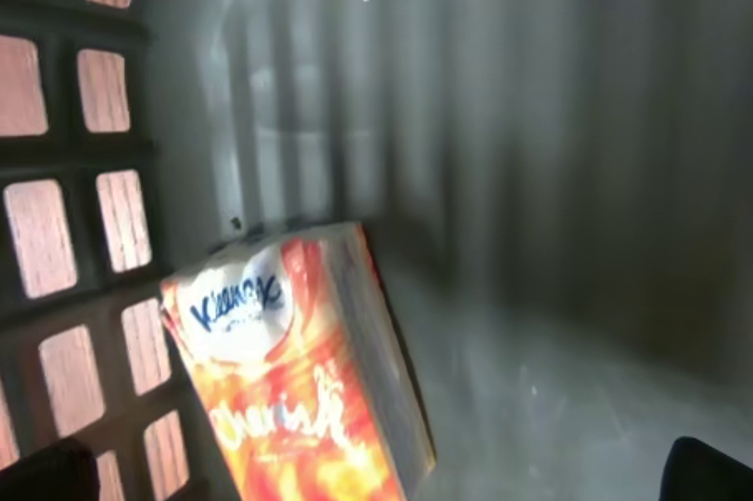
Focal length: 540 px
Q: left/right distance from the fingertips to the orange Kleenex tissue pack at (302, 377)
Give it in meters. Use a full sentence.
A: The horizontal offset in the image from the tool tip to the orange Kleenex tissue pack at (302, 377) is 0.016 meters left.
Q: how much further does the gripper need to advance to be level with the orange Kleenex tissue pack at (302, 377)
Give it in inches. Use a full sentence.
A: The fingertips would draw even with the orange Kleenex tissue pack at (302, 377) after a forward move of 1.4 inches.
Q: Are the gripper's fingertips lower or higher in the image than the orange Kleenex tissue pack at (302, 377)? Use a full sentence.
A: The gripper's fingertips are lower in the image.
